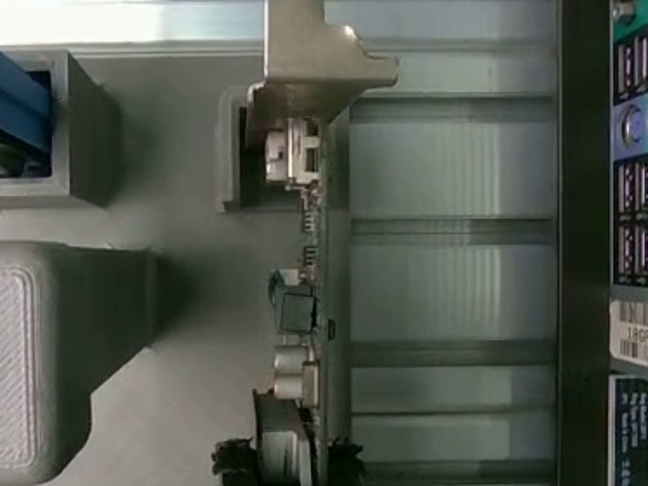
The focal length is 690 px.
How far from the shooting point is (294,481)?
0.447 ft

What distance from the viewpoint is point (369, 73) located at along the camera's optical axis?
4.50 inches

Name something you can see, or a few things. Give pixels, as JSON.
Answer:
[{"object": "gpu", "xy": [297, 288]}]

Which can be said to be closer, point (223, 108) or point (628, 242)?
point (223, 108)

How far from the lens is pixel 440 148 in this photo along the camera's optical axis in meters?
0.23

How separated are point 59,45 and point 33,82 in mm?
52

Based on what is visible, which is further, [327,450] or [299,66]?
[327,450]

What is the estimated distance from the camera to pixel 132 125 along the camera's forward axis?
21.5cm

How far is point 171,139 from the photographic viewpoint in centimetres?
21.6

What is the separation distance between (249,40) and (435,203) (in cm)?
8.0

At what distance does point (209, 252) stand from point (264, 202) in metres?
0.03

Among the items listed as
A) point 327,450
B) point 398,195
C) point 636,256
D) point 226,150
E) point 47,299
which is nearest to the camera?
point 47,299

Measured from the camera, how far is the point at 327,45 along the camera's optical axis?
0.376 ft

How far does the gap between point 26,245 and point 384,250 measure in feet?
0.52

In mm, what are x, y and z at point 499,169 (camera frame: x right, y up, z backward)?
(56, 24, -229)

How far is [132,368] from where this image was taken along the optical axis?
213mm

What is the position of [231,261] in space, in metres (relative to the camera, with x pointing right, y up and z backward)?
(-0.030, -0.006, -0.218)

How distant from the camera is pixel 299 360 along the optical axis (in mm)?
151
